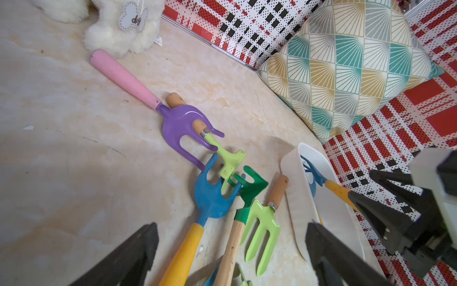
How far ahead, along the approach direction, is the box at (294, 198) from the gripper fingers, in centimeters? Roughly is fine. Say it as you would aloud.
Nineteen centimetres.
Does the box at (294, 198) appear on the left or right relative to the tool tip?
Right.
